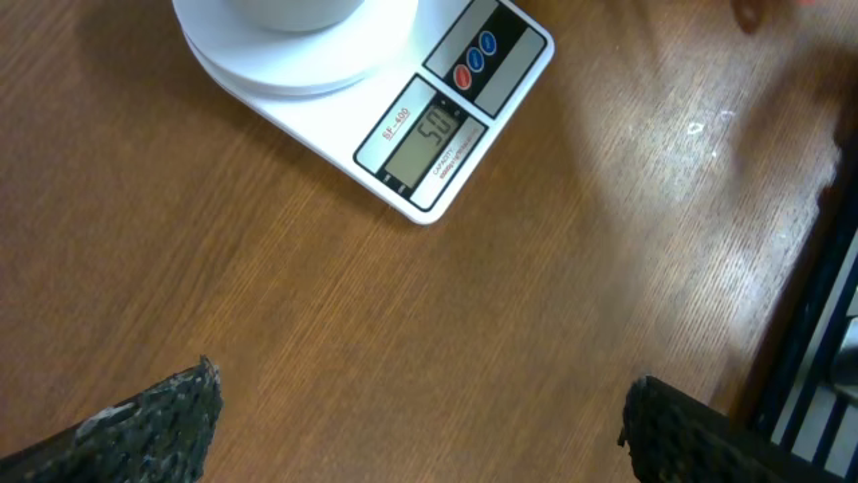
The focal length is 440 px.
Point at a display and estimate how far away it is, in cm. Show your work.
Pixel: (436, 126)
Endpoints: (397, 178), (446, 113)
Size in the image = √((446 - 397)² + (178 - 113)²) = 81 px
True size ≈ 5.0 cm
Depth = focal length · true size / size in the image = 440 · 5.0 / 81 = 27.2 cm
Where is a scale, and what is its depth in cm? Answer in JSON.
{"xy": [394, 87], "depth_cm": 26.3}
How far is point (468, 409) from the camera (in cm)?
25.8
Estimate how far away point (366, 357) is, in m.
0.259
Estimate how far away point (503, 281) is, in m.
0.271
